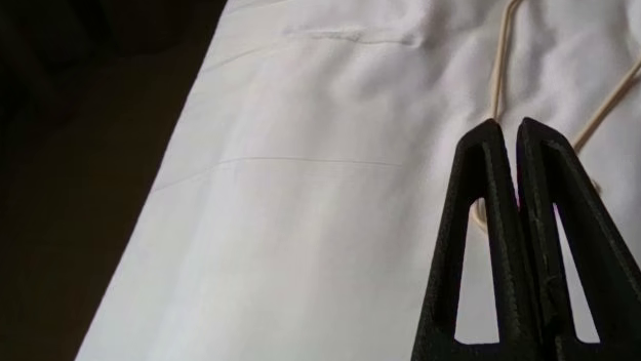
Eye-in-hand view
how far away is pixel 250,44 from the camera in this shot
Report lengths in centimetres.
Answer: Approximately 45.4 centimetres.
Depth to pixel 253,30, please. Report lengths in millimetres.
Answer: About 463 millimetres from the camera.
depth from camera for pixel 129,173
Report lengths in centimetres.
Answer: I'd estimate 112.5 centimetres.
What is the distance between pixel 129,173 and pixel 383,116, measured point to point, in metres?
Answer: The distance is about 0.801 metres.
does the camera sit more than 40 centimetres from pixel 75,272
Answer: Yes.
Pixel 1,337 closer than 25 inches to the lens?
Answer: No.
